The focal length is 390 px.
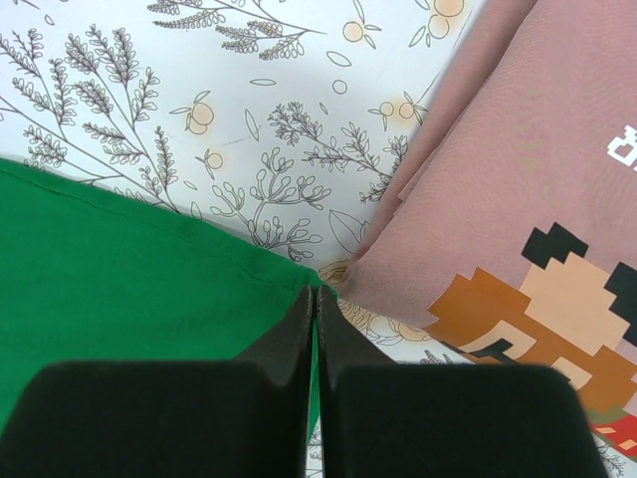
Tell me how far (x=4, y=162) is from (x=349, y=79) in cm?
15.4

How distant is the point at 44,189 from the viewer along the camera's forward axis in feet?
0.560

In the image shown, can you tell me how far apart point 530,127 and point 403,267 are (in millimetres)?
76

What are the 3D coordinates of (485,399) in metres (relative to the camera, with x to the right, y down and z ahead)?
(0.014, 0.013, 0.032)

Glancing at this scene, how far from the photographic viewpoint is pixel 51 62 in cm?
16.0

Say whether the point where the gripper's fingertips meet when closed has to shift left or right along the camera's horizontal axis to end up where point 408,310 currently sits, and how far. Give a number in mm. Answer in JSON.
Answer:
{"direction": "right", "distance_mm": 40}

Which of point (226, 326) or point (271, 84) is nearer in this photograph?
point (271, 84)

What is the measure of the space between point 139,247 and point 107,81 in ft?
0.238

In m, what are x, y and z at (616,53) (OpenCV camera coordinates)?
(0.116, -0.074, 0.151)

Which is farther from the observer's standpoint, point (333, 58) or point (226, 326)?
point (226, 326)

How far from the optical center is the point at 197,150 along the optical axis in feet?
0.567

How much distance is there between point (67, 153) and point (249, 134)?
8.0 cm

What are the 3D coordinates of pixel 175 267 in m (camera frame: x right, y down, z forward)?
(-0.067, 0.011, 0.183)

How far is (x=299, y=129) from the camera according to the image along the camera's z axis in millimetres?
173

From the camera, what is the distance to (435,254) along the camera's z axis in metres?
0.162

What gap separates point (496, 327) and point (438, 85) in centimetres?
10.8

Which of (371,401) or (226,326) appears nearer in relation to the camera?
(371,401)

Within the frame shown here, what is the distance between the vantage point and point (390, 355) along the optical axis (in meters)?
0.206

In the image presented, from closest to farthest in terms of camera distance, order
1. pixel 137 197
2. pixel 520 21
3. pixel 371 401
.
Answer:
pixel 371 401 < pixel 520 21 < pixel 137 197

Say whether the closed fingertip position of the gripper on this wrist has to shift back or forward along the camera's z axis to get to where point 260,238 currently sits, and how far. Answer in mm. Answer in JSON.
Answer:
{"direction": "forward", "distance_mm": 36}

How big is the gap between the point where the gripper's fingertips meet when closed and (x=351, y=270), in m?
0.029

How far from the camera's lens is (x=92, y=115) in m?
0.166

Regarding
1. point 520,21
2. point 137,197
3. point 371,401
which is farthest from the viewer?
point 137,197

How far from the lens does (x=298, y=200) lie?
0.181 m

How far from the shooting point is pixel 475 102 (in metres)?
0.152

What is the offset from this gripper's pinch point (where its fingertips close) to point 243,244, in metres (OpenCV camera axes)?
(-0.034, -0.019, 0.034)

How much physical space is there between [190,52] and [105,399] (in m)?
0.164
